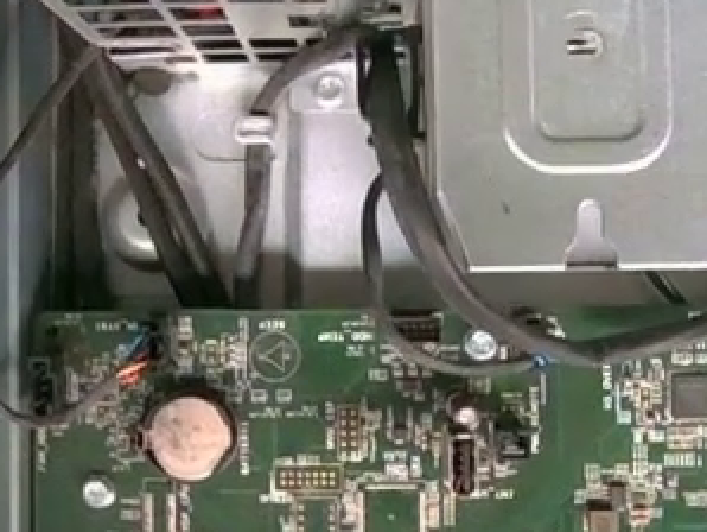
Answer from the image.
will need to grip the coin battery at x=186, y=423, how wide is it
I need it in inches. A rough figure will do.
-> 1 in
